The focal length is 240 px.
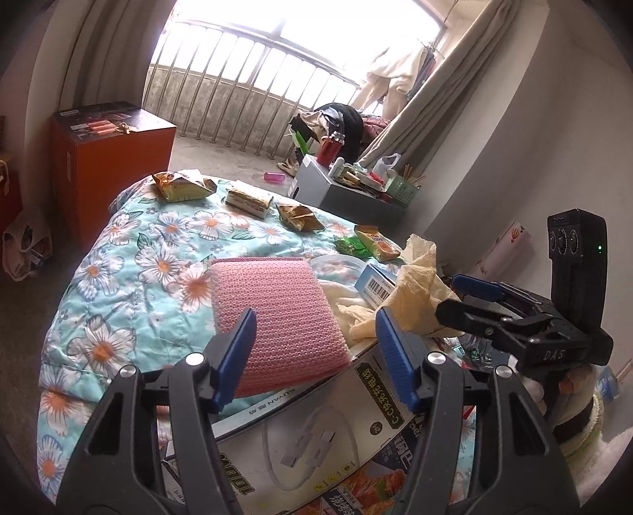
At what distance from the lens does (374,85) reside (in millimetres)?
1796

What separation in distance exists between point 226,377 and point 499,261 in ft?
5.511

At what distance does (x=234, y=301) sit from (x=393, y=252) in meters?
0.421

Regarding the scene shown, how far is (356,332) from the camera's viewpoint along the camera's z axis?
16.6 centimetres

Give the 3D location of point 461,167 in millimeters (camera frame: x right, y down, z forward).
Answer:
(826, -489, 1167)

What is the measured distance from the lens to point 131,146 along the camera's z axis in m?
0.578

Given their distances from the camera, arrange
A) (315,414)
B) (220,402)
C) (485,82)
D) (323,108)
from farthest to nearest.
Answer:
(323,108) > (485,82) > (315,414) > (220,402)

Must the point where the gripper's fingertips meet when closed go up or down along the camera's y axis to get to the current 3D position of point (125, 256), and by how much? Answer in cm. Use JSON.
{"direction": "up", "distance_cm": 3.0}

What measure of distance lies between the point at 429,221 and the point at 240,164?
1.449m

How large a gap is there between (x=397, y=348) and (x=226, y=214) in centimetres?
32.7

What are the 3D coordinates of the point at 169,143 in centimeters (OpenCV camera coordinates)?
(-57.3, -41.8, 74.2)

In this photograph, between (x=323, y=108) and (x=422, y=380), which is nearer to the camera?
(x=422, y=380)

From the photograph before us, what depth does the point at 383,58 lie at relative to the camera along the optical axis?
1.570 metres

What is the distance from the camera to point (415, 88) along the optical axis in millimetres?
1518

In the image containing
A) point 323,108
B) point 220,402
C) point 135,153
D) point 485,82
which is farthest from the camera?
point 323,108

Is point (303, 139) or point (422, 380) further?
point (303, 139)

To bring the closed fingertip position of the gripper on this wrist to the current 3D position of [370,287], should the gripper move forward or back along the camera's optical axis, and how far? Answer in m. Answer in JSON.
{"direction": "forward", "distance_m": 0.100}

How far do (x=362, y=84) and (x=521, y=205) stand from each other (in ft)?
5.720

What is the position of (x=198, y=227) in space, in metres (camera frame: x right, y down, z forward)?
(-0.160, -0.033, 0.298)

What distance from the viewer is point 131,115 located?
65.7 centimetres

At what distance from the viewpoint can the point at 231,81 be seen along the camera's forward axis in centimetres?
158.2

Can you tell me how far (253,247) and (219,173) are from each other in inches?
56.73

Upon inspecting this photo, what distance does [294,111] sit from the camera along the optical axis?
196.3 cm

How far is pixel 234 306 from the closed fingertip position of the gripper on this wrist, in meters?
0.056

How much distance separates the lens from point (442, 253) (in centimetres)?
158.9

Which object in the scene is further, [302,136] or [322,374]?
[302,136]

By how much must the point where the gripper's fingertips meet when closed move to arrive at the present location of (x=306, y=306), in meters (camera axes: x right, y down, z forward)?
(-0.008, 0.003, 0.034)
